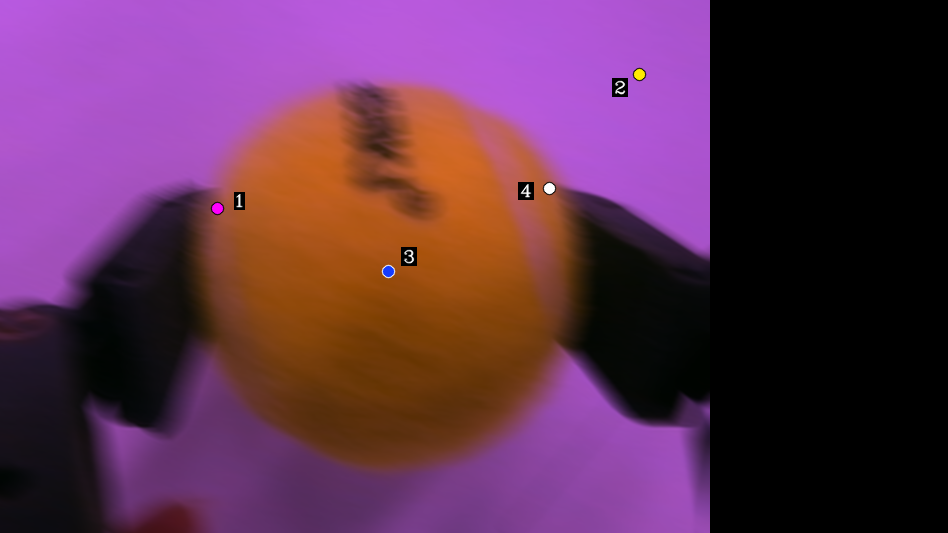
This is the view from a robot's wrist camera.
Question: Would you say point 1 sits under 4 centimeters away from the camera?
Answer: No.

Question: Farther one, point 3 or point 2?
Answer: Point 2.

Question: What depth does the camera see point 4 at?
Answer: 8.5 centimeters.

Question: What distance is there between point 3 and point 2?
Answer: 13.8 centimeters.

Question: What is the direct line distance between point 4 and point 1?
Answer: 5.7 centimeters.

